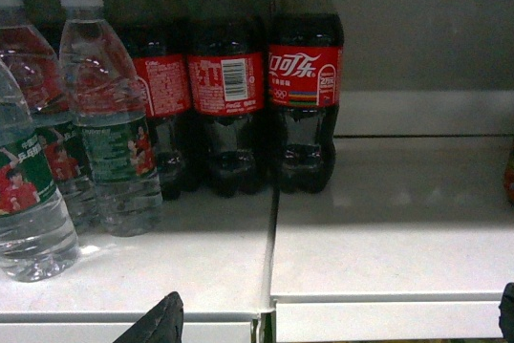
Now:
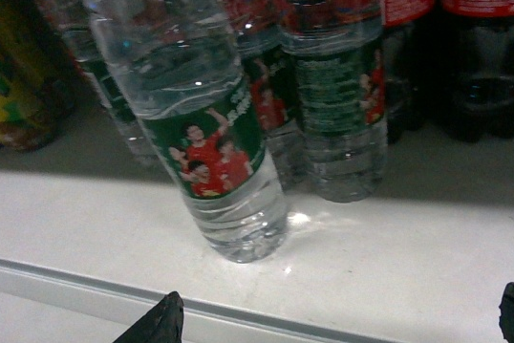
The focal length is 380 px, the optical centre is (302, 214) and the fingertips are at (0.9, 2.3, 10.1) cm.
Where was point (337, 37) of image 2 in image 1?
[109, 115]
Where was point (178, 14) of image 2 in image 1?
out of view
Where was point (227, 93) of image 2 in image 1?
[18, 140]
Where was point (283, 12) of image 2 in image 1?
[71, 100]
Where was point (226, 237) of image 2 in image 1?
[15, 256]
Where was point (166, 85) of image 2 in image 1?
out of view
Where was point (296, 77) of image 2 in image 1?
[83, 141]
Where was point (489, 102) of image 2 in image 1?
[233, 169]
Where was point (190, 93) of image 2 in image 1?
out of view
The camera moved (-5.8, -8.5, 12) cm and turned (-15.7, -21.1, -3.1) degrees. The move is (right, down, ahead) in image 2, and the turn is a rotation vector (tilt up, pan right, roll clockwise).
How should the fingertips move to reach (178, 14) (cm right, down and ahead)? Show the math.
Match in image 1: out of view, so can't triangulate
Estimated depth ≈ 15.9 cm
Right of the camera ≈ -5.3 cm
Down from the camera ≈ -8.5 cm
From the fingertips = (right, down, depth) - fingertips = (-5.3, -8.5, 15.9) - (0.9, 2.3, 10.1) = (-6.2, -10.8, 5.8) cm
Would the fingertips close on that exact spot? no
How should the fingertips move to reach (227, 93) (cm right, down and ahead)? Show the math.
Match in image 1: (18, 140)
Lens distortion: small
With the camera's turn undone = (18, 140) rotated by (15.7, 21.1, 3.1) degrees = (187, 36)
Shift in y = 36 - 93 = -57 px
Pixels from centre = 36 - 214 = -178 px
Depth = (focal length * move down - pixels from centre * move ahead) / shift = (380 * (-8.5) - (-178) * 12) / (-57) = (-3230 - (-2136)) / (-57) = -1094 / (-57) = 19.2 cm
Right of the camera = (x - centre x) * depth / focal length = (227 - 302) * 19.2 / 380 = -3.8 cm
Down from the camera = (y - centre y) * depth / focal length = (93 - 214) * 19.2 / 380 = -6.1 cm
From the fingertips = (right, down, depth) - fingertips = (-3.8, -6.1, 19.2) - (0.9, 2.3, 10.1) = (-4.7, -8.4, 9.1) cm
Would the fingertips close on that exact spot? no
